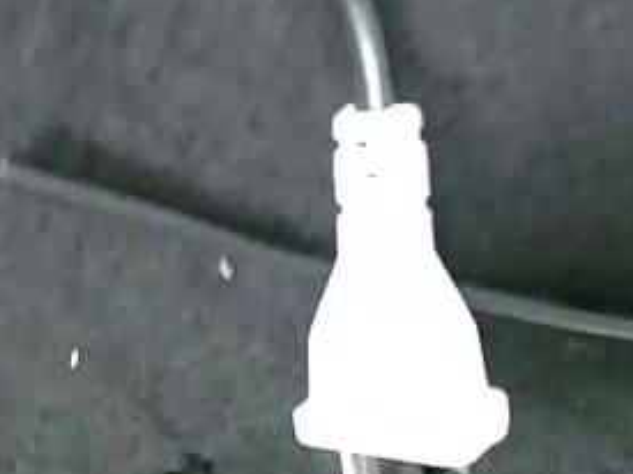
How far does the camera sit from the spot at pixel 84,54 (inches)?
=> 4.6 inches
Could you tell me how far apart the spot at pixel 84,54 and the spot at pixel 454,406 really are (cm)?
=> 5.6 centimeters
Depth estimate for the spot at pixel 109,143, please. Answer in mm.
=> 123 millimeters
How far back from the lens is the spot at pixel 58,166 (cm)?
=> 12.4 centimeters
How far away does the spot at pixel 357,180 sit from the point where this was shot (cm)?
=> 11.5 centimeters
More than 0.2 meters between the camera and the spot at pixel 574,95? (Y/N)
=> N
